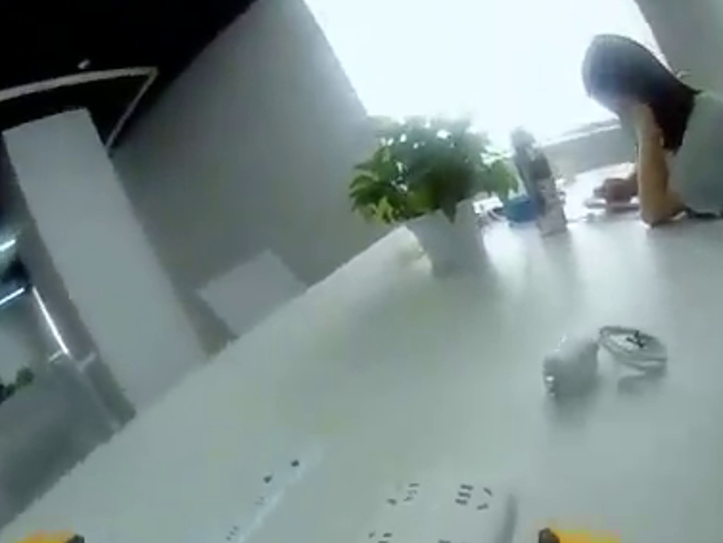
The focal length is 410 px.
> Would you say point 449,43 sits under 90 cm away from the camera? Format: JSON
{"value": false}
